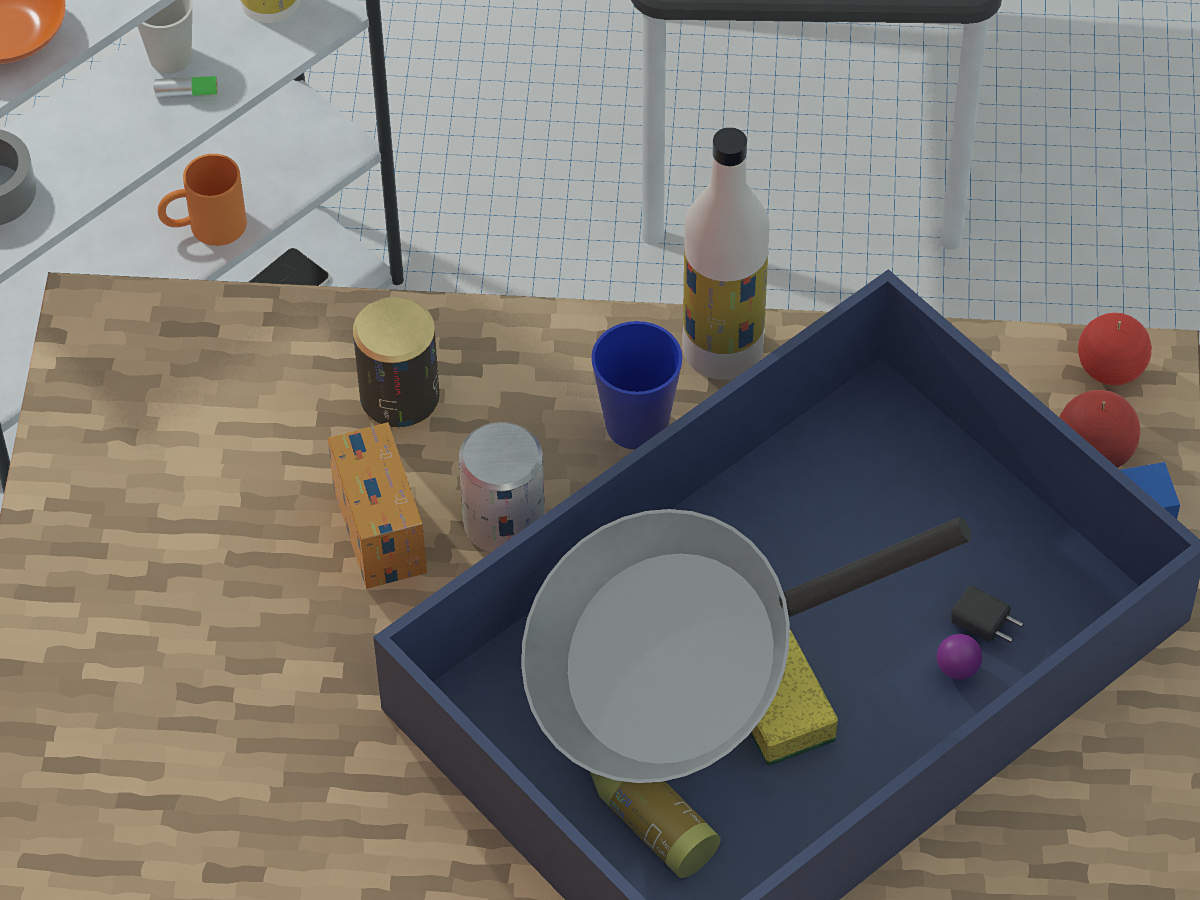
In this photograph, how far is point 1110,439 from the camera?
3240 millimetres

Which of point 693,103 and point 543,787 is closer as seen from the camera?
point 543,787

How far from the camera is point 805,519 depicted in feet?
10.70

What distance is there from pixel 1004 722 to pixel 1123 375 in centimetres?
42.8

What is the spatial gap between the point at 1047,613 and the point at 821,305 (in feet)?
4.53

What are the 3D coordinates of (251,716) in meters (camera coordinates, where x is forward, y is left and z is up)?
(3.150, 0.305, -0.233)

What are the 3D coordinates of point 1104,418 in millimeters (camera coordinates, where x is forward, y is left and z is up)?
(3242, -454, 28)

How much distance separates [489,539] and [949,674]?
42.8 cm

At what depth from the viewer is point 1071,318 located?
4521 mm

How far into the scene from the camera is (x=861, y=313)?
3.27m

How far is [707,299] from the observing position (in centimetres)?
326.1

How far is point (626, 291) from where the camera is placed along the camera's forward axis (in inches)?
179.17

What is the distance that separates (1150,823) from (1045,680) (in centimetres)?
16.3

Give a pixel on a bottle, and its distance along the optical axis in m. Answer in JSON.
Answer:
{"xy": [661, 822], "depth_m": 3.031}

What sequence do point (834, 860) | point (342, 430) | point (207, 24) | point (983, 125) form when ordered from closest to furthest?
point (834, 860) < point (342, 430) < point (207, 24) < point (983, 125)

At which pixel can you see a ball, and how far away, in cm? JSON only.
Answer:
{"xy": [959, 656], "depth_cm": 313.3}

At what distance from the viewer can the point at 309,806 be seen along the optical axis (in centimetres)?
309.9

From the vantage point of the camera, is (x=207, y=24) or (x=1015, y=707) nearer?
(x=1015, y=707)

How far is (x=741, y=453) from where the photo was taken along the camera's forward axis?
129.64 inches
